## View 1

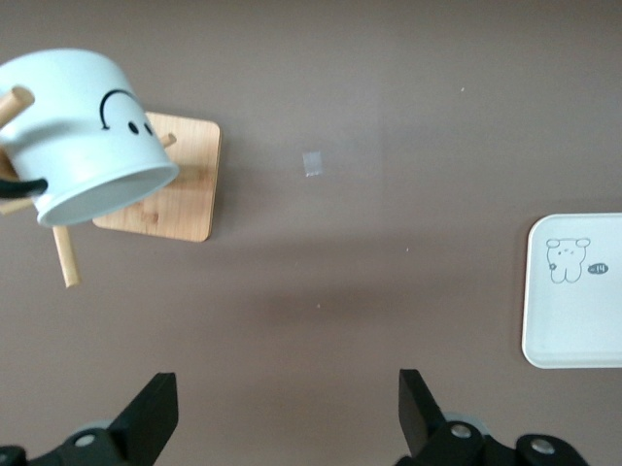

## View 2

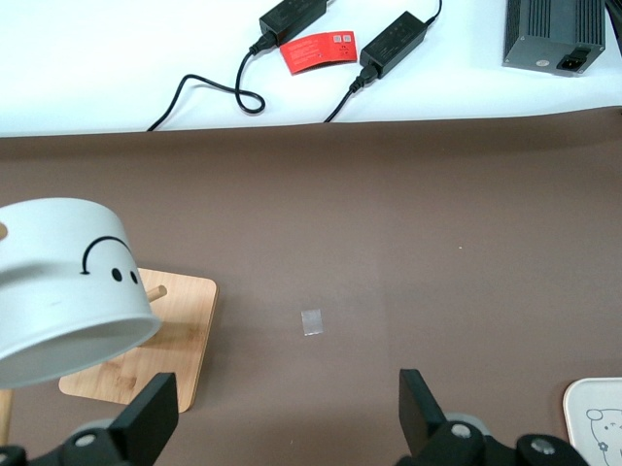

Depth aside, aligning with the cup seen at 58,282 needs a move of 5.0 inches left and 1.3 inches up.
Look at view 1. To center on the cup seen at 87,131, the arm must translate left.
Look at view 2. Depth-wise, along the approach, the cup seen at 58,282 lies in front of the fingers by 1.6 inches.
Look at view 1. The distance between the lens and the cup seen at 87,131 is 8.9 inches.
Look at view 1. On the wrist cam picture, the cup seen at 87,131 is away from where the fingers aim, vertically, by 4.7 inches up.
